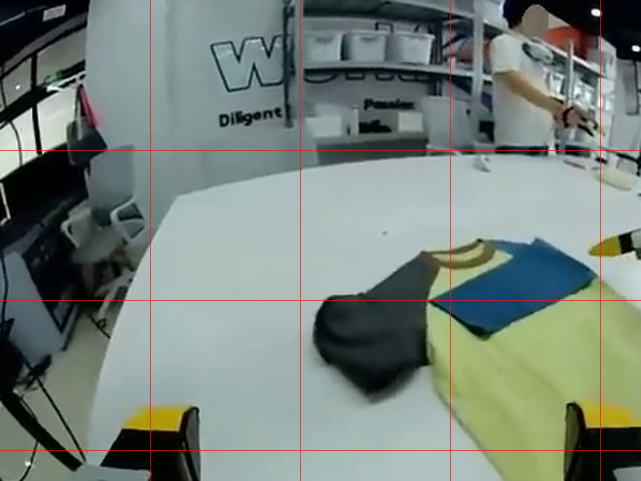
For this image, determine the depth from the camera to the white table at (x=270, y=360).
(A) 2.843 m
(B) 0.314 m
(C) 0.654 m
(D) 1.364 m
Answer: (B) 0.314 m
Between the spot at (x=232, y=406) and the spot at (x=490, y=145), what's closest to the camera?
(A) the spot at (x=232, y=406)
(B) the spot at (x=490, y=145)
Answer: (A) the spot at (x=232, y=406)
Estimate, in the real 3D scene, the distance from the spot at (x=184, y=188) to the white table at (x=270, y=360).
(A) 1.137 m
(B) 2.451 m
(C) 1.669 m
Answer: (B) 2.451 m
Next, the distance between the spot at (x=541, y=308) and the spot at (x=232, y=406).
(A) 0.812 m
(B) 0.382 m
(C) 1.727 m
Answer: (B) 0.382 m
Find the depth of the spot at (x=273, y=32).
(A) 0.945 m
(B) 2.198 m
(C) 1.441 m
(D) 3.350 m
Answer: (B) 2.198 m
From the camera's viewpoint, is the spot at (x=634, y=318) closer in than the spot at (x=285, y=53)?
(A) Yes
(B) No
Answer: (A) Yes
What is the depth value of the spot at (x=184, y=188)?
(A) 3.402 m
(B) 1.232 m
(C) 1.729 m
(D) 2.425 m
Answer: (D) 2.425 m
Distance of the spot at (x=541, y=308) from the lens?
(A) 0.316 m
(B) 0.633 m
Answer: (A) 0.316 m
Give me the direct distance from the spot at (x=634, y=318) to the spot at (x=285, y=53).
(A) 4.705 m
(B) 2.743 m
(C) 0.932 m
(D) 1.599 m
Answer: (B) 2.743 m
